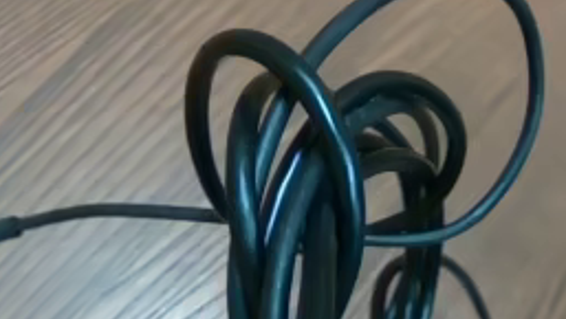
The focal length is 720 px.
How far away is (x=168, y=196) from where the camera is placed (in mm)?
373

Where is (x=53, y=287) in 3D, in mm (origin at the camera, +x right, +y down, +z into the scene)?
(-110, 62, 345)

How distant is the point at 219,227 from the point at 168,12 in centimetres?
13.8

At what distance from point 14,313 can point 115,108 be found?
0.12 m

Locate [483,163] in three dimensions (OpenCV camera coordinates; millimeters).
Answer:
(112, 3, 399)

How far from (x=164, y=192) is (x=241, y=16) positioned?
0.12 metres

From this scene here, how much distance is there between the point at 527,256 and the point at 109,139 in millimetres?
231

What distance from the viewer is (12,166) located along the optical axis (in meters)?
0.37

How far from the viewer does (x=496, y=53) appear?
1.431 ft

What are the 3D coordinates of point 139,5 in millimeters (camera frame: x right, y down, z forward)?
(-82, -88, 427)

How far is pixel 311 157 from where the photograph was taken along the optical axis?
11.0cm

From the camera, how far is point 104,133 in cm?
38.6

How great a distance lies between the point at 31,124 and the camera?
384 mm

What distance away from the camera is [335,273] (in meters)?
0.10

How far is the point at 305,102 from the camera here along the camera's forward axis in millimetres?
111

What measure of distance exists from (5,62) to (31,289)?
13.2 centimetres

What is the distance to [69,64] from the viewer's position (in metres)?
0.40
